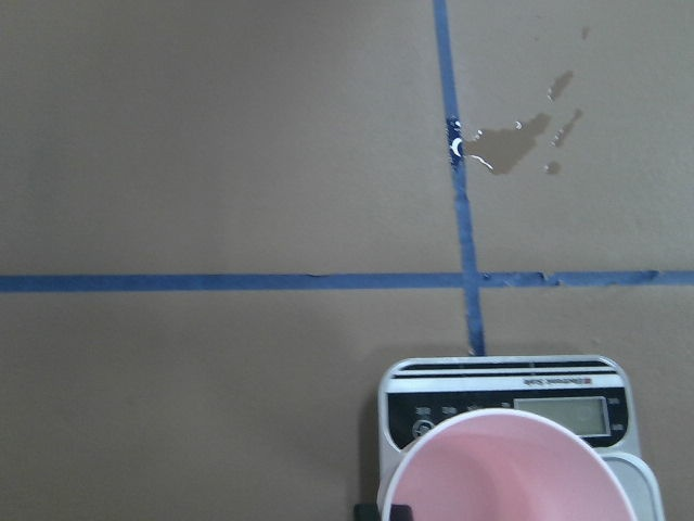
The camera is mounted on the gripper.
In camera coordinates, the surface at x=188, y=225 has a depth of 11.8 inches.
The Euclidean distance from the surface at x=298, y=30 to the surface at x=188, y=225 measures 6.1 inches.
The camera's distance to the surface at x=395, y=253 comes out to 12.3 inches.
